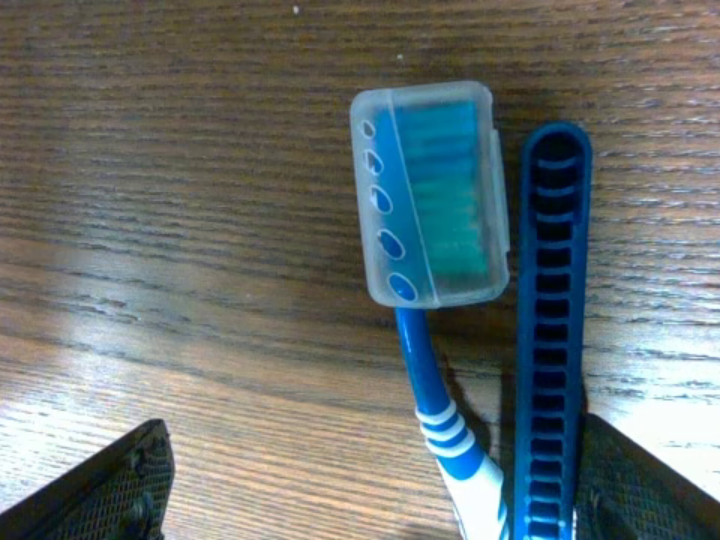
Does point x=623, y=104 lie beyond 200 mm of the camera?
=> No.
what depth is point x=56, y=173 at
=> 114 mm.
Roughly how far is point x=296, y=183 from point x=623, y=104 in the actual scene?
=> 61 mm.
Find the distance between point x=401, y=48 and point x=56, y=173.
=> 85 mm.
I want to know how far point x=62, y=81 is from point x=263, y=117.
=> 50 mm.
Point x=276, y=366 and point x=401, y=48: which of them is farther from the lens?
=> Point x=276, y=366.
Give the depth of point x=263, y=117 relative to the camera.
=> 98 mm.
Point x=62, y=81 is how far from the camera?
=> 107 mm.
